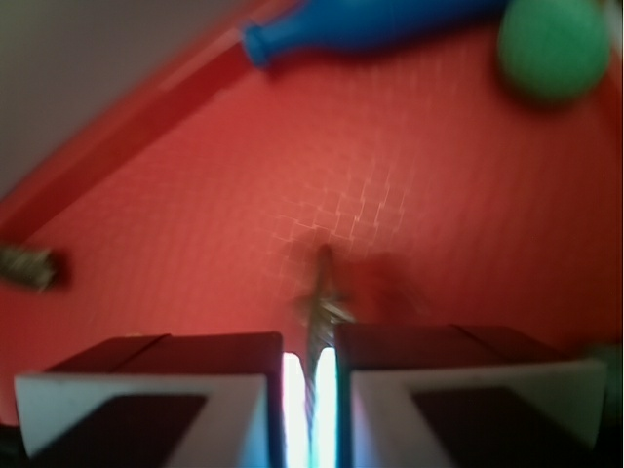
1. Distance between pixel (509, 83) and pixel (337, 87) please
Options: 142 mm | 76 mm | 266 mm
76 mm
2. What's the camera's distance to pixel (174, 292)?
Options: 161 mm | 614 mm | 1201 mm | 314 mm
161 mm
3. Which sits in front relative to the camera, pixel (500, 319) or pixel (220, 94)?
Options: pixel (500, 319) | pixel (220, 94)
pixel (500, 319)
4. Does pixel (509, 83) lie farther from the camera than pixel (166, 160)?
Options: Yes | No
No
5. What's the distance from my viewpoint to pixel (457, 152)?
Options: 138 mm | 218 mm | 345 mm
138 mm
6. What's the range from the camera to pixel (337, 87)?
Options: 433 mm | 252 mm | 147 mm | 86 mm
147 mm
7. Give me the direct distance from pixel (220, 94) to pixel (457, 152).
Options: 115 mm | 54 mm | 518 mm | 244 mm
115 mm
